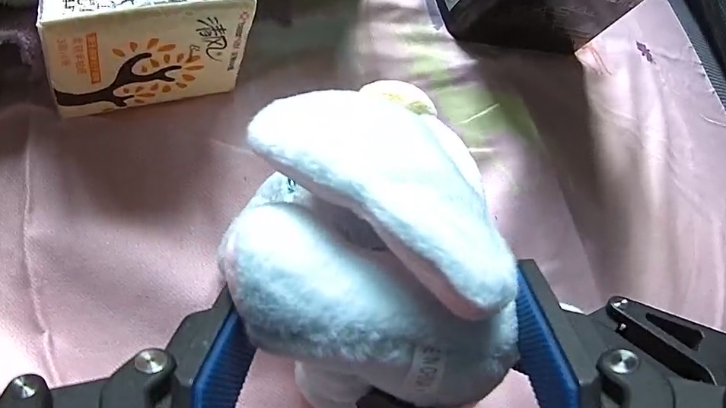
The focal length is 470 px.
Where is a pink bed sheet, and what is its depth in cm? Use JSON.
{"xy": [54, 250], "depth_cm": 12.5}
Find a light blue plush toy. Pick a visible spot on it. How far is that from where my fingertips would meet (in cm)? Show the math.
Where the fingertips would meet: pixel (391, 273), depth ≈ 13.1 cm
Light blue plush toy: pixel (367, 264), depth ≈ 10.0 cm
Ahead = object depth - fingertip depth = 10.0 - 13.1 = -3.1 cm
Right of the fingertips ≈ -0.5 cm
Down from the fingertips ≈ -1.0 cm
Straight-line distance = √(ahead² + right² + down²) = √((-3.1)² + (-0.5)² + (-1.0)²) = 3.3 cm
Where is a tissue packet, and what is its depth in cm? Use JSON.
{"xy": [163, 33], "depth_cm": 13.4}
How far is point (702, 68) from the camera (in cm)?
56.0
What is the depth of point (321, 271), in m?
0.10
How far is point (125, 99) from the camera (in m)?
0.15
